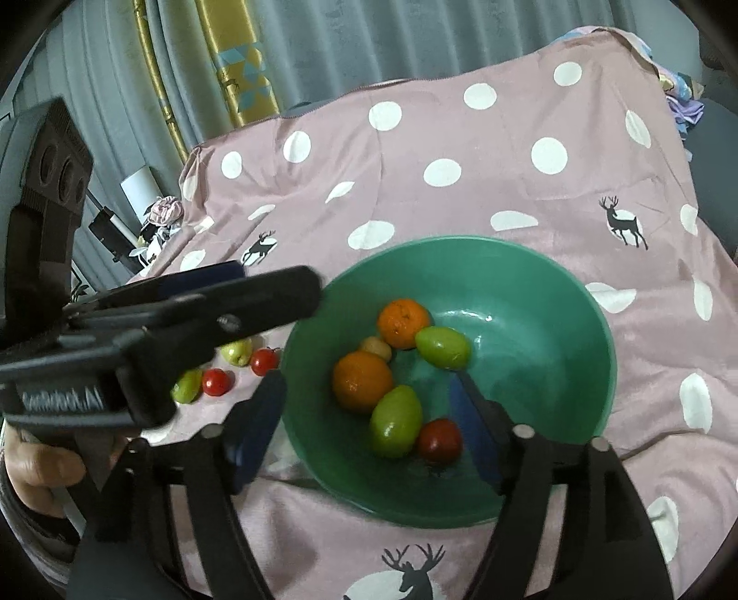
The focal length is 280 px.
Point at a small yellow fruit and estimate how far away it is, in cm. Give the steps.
Pixel: (376, 346)
Endpoints: (363, 340), (391, 354)
Size in the image = sqrt((391 - 363)^2 + (354 - 340)^2) = 31 px
Actual size ≈ 2.6 cm
Depth = focal length * actual size / size in the image = 280 * 2.6 / 31 = 23.5 cm
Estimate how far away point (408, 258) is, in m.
0.232
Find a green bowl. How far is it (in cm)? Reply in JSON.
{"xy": [553, 333], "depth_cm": 18.1}
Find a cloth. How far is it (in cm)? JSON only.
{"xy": [507, 184], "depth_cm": 40.1}
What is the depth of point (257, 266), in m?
0.411
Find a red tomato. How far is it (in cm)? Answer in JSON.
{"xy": [440, 440], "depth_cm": 15.6}
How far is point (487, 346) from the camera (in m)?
0.221
